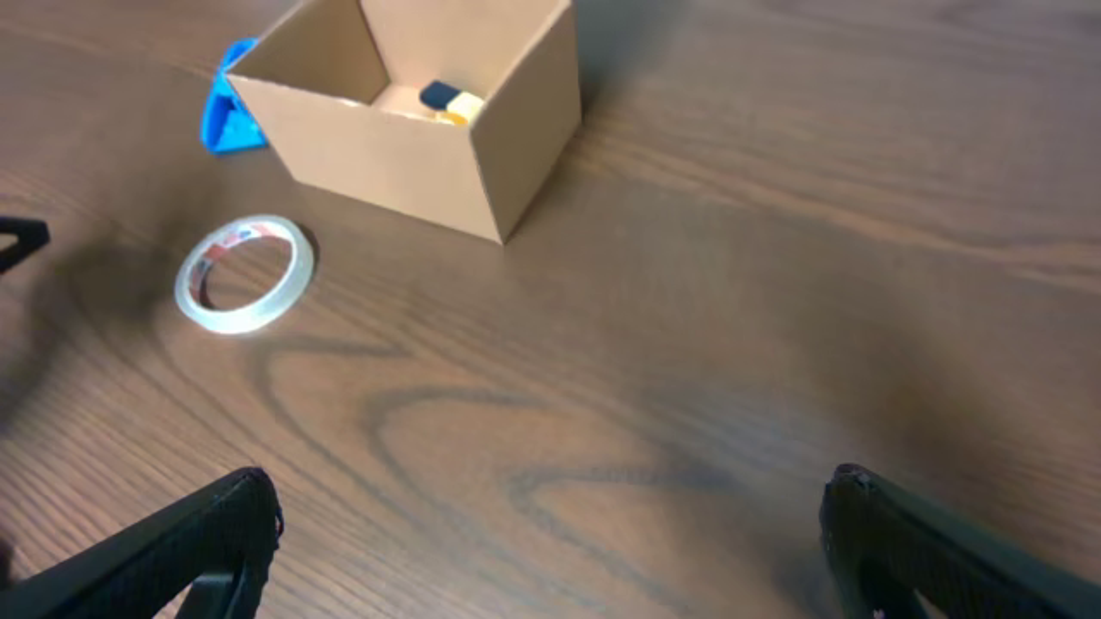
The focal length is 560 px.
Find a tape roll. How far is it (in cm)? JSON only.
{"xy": [262, 226], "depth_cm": 40.4}
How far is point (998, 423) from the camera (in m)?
0.277
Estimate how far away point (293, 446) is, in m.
0.318
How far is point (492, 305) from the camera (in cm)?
35.3
